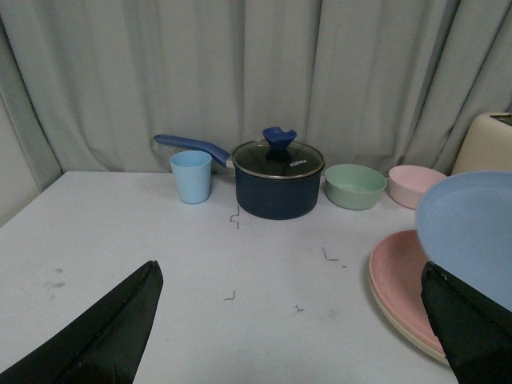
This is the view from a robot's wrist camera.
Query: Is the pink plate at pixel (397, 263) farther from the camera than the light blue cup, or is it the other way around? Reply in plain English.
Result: That's the light blue cup.
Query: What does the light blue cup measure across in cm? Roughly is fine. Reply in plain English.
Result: Roughly 6 centimeters.
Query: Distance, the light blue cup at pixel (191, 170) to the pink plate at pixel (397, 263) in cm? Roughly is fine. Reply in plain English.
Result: They're about 37 centimeters apart.
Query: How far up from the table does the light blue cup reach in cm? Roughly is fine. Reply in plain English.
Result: Its top is 9 centimeters up.
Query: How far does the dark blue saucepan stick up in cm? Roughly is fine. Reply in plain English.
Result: Its top is 14 centimeters up.
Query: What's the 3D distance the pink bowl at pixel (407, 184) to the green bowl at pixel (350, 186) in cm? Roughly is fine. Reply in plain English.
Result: I'd say 12 centimeters.
